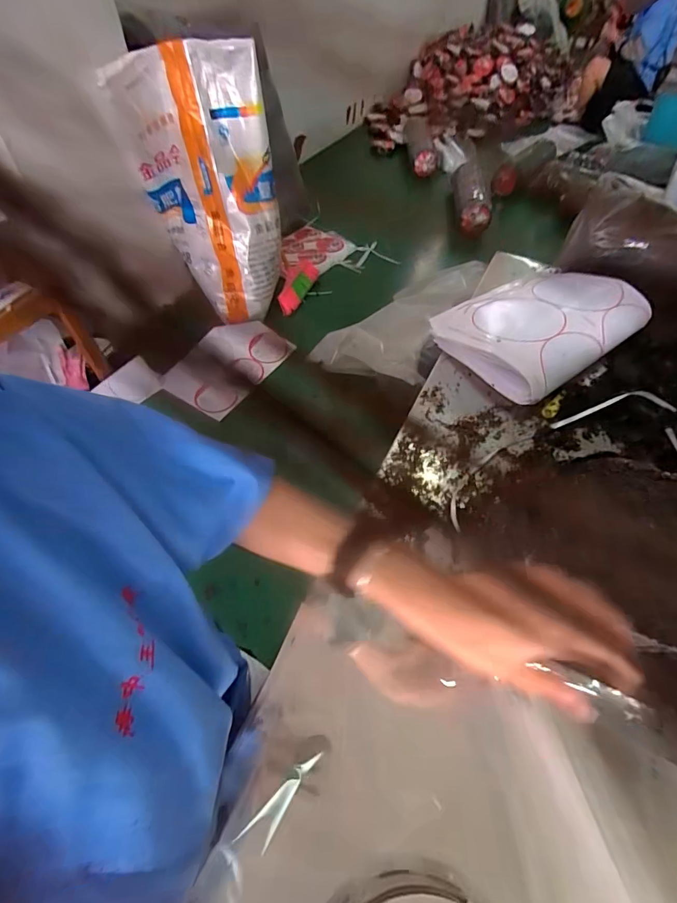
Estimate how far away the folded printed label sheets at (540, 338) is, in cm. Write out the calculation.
Endpoints: (477, 377), (618, 279)
Actual size ≈ 31.3 cm
Size in the image = √((618 − 477)² + (377 − 279)²) = 172 px
Focal length ≈ 410 px
Depth = focal length × actual size / size in the image = 410 × 31.3 / 172 = 74.6 cm
